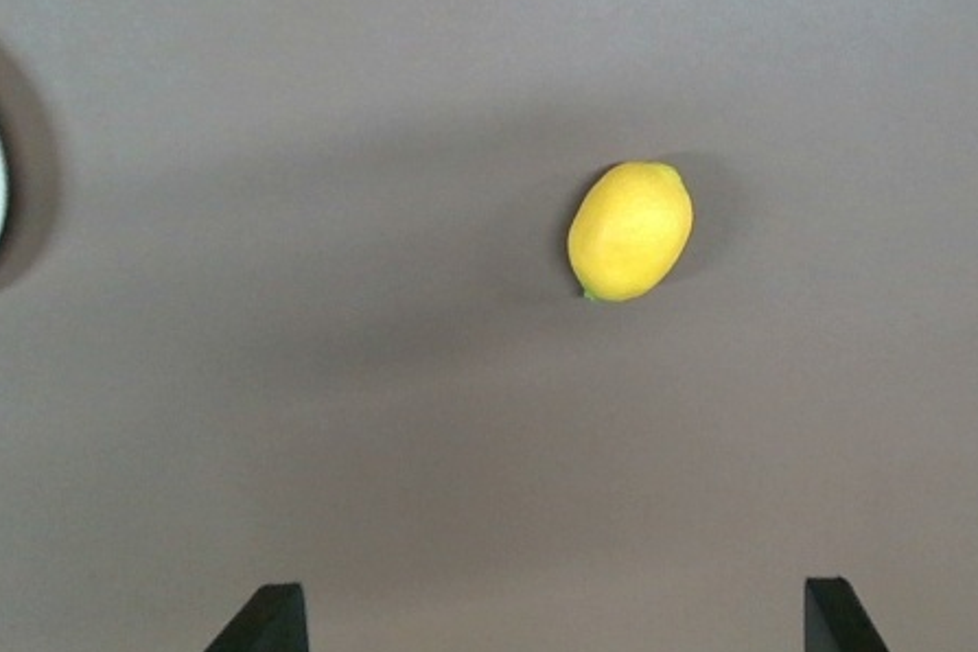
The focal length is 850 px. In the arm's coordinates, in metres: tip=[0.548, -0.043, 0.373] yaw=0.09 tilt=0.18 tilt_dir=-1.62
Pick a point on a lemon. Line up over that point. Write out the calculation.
Lemon: at (631, 230)
Spot straight below the gripper: (602, 221)
Gap right in the image ≈ 0.016 m
Gap up in the image ≈ -0.003 m
Image right, in the arm's axes = (cos(yaw), sin(yaw)) = (cos(0.09), sin(0.09)) = (0.996, 0.090)
Image up, in the arm's axes = (-sin(yaw), cos(yaw)) = (-0.090, 0.996)
Move = gap right × image right + gap up × image up = 0.016 × (0.996, 0.090) + (-0.003) × (-0.090, 0.996) = (0.016, -0.002) m
New position = tip + move = (0.548, -0.043) + (0.016, -0.002) = (0.564, -0.045) m
Distance to move = √(0.016² + (-0.002)²) = 0.016 m
Lined up before the move (within 0.02 m)? 0.016 < 0.02, so yes
